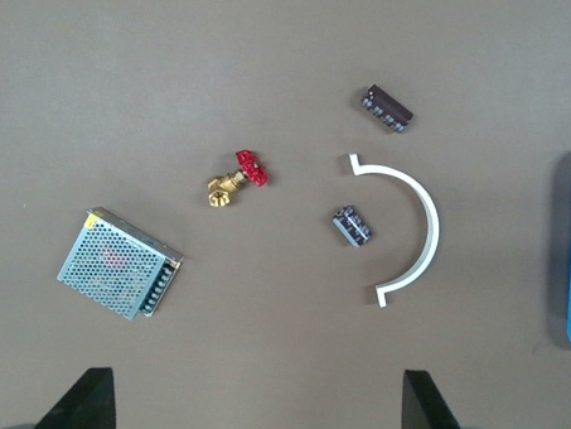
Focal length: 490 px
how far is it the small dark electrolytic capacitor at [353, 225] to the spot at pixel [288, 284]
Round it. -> ~12 cm
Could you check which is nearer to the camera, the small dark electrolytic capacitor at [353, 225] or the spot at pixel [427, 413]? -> the spot at pixel [427, 413]
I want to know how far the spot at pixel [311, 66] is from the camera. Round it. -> ~61 cm
